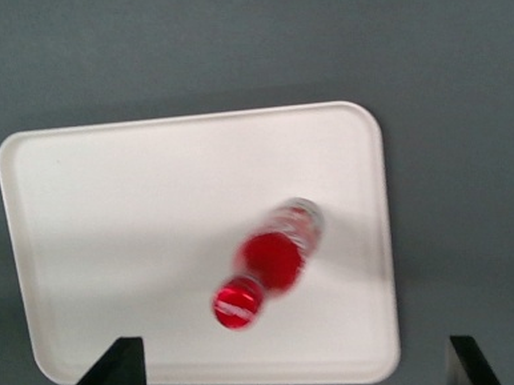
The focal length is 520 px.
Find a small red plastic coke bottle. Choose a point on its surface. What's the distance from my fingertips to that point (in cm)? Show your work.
Where the fingertips would meet: pixel (291, 346), depth ≈ 15.5 cm
Small red plastic coke bottle: pixel (270, 259), depth ≈ 35.0 cm
Forward = object depth - fingertip depth = 35.0 - 15.5 = 19.5 cm
Right of the fingertips ≈ -2.6 cm
Down from the fingertips ≈ 0.7 cm
Total distance = √(forward² + right² + down²) = √(19.5² + (-2.6)² + 0.7²) = 19.7 cm
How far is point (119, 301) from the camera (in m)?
0.515
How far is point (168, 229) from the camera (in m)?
0.496
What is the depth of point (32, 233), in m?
0.516
